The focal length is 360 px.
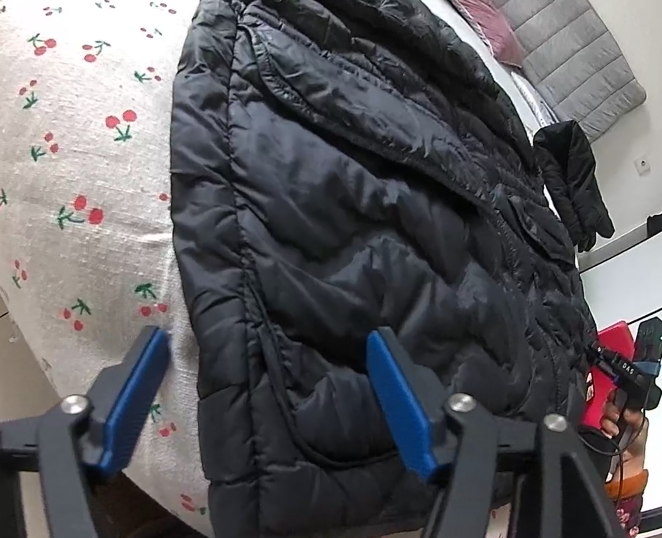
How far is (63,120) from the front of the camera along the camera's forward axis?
0.329 feet

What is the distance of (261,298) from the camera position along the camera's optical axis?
0.116 metres

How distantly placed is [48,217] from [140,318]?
49 millimetres

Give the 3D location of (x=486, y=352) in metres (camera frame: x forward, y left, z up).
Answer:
(0.183, -0.088, -0.046)

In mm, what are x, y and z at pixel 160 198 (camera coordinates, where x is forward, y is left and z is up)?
(118, 62, 26)

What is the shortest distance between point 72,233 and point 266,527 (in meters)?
0.120

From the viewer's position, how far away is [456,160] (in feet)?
0.696

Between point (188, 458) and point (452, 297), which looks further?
point (452, 297)

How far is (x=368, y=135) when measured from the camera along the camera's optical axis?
175 mm

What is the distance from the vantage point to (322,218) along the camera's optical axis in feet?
0.460

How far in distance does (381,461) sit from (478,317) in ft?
0.314

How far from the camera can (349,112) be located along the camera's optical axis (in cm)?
17.0

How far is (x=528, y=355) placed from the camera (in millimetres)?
219

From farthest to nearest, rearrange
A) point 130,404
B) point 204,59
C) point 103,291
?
point 204,59, point 103,291, point 130,404

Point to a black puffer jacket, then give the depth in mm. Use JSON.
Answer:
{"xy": [367, 202], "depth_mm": 157}

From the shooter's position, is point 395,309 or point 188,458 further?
point 395,309

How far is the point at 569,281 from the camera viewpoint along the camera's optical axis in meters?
0.381

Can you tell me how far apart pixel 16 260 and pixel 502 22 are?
174.3 centimetres
